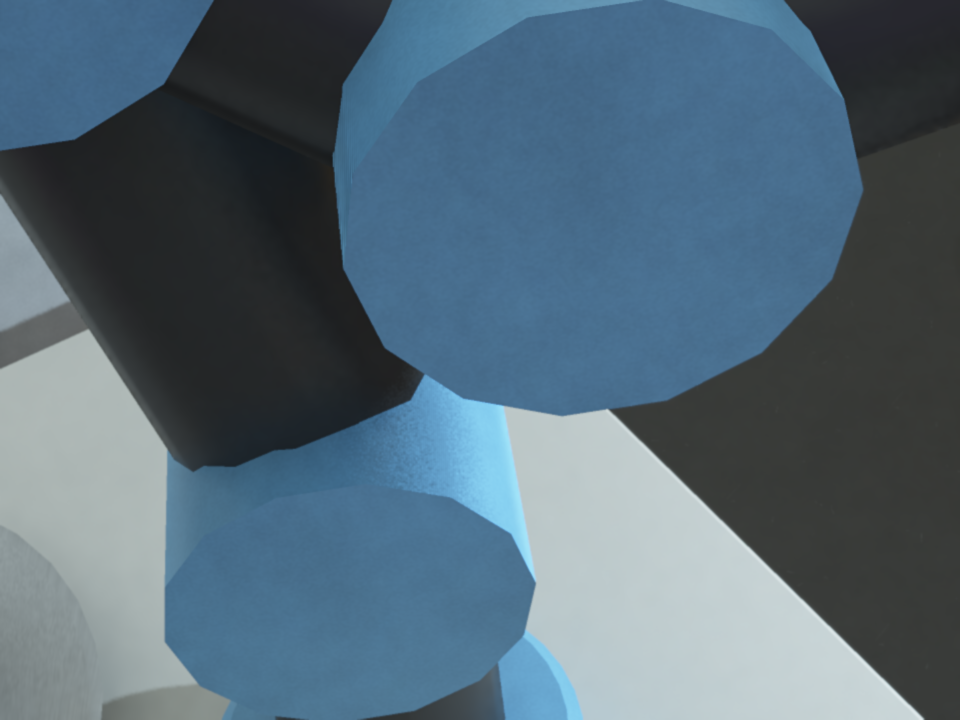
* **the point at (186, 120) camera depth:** 11 inches
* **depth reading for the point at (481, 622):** 13 inches
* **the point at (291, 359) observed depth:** 12 inches
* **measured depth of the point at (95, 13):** 9 inches
